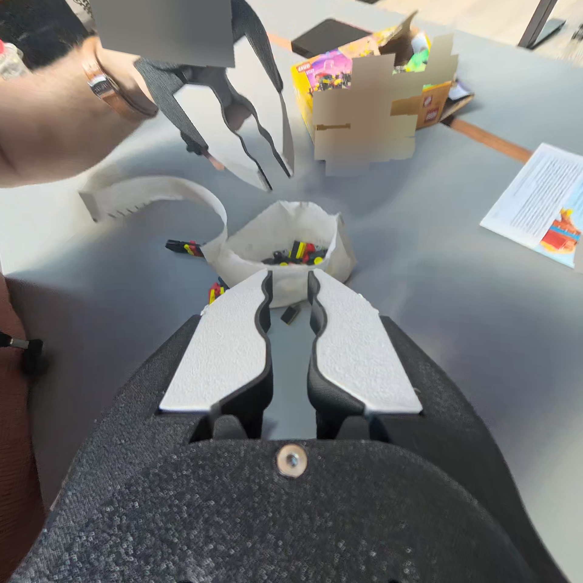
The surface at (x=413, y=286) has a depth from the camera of 23.7 cm.
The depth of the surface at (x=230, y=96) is 21.5 cm.
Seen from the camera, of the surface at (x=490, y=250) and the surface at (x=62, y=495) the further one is the surface at (x=490, y=250).
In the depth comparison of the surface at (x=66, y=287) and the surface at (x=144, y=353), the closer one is the surface at (x=144, y=353).
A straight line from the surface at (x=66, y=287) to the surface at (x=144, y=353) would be 16.3 cm long.
